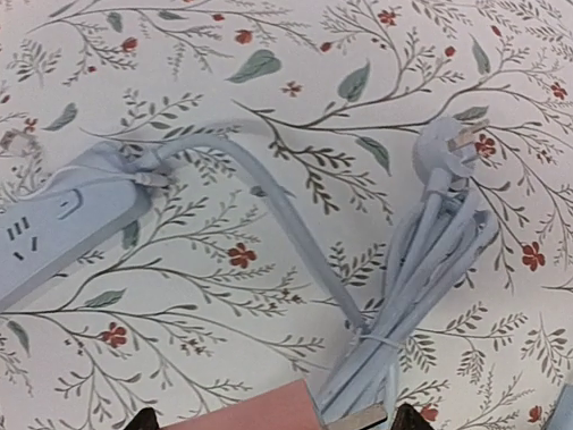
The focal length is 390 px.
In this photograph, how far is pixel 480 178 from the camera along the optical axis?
8.51 inches

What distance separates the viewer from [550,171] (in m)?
0.218

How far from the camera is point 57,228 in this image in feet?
0.597

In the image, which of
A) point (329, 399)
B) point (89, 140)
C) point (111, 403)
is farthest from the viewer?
point (89, 140)

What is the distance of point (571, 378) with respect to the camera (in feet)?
0.646

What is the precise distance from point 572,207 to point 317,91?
0.619ft

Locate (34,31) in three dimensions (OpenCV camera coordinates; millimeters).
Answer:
(-193, -145, 233)

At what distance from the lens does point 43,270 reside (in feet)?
0.600

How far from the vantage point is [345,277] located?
20.7 centimetres

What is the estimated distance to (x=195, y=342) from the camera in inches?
7.91

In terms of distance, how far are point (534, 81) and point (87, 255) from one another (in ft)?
1.051

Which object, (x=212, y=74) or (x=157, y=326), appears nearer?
(x=157, y=326)

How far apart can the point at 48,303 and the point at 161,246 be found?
85 mm

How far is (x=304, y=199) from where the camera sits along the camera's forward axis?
0.700ft

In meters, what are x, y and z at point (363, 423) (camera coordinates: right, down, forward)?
(0.022, 0.057, 0.094)

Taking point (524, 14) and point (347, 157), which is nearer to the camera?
point (347, 157)

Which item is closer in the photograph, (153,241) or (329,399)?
(329,399)

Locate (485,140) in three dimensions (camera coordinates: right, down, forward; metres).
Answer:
(0.125, -0.048, 0.220)

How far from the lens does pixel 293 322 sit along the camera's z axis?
0.203m

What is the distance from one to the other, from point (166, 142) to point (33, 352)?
15.8 cm

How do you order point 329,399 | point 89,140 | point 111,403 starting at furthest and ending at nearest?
point 89,140 → point 111,403 → point 329,399

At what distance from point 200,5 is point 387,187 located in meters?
0.173

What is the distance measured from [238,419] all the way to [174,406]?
0.434 feet
